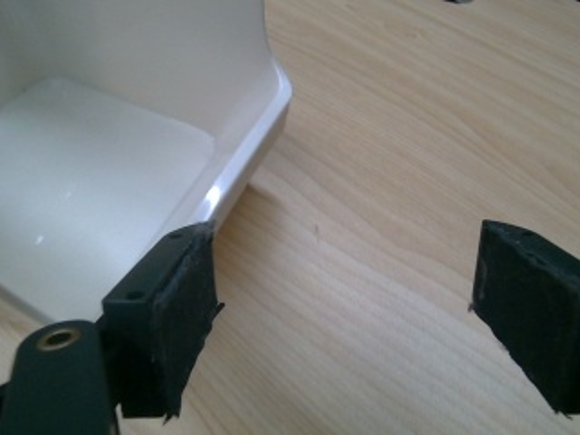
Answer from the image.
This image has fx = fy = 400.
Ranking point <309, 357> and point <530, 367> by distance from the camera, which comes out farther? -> Point <309, 357>.
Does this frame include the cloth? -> No.
